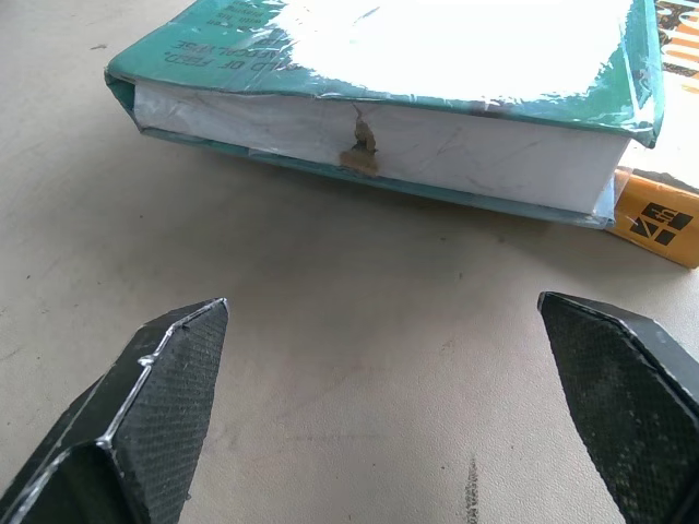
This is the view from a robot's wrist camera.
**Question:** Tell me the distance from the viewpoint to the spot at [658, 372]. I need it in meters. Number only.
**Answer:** 0.063

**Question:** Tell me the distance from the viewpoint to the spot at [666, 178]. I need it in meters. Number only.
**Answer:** 0.130

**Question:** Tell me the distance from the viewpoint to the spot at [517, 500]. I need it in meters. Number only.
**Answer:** 0.102

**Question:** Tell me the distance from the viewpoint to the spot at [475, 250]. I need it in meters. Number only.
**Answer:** 0.150

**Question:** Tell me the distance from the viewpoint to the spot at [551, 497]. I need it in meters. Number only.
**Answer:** 0.102

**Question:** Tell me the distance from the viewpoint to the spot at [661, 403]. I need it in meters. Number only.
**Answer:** 0.062

